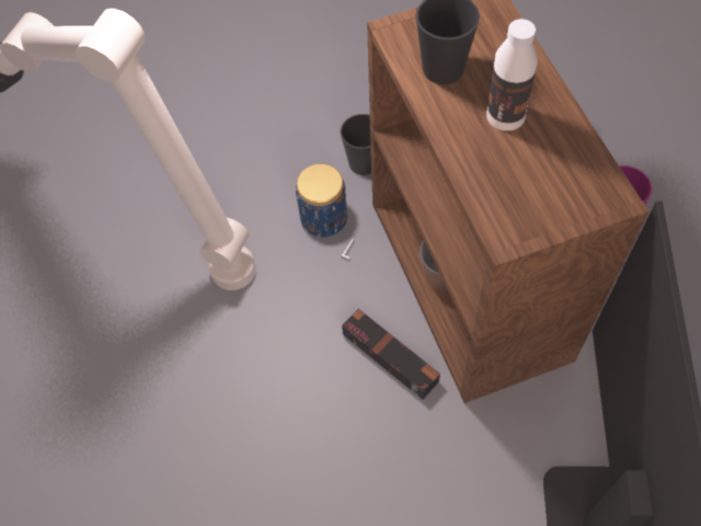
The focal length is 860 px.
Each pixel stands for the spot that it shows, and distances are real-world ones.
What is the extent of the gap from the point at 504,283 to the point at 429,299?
438 millimetres

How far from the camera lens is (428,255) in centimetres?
149.5

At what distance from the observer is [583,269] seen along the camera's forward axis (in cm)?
111.2

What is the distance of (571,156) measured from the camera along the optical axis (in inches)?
42.45

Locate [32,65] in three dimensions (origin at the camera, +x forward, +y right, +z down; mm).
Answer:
(1316, -487, -303)

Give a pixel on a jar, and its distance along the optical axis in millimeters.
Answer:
(321, 201), 1479 millimeters

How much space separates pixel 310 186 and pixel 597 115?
61.1cm

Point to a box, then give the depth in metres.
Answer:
(390, 354), 1.422 metres

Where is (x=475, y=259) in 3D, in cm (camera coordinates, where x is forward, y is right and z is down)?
(127.0, 18.5, -0.6)

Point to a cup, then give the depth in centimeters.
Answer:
(357,137), 163.4 centimeters

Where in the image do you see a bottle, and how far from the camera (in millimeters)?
(513, 77), 1014 millimeters

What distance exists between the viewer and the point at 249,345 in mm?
1481

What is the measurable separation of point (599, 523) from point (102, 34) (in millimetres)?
933

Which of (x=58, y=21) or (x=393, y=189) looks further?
(x=58, y=21)

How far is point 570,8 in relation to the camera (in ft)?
6.019

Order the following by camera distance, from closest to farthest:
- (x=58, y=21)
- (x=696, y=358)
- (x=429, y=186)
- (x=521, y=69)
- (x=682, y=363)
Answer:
1. (x=682, y=363)
2. (x=521, y=69)
3. (x=429, y=186)
4. (x=696, y=358)
5. (x=58, y=21)

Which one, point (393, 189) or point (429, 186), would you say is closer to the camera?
point (429, 186)

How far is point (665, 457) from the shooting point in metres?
1.002

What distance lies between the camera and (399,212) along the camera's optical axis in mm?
1582

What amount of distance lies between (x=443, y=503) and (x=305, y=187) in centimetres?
57.3

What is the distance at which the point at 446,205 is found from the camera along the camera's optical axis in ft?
4.322
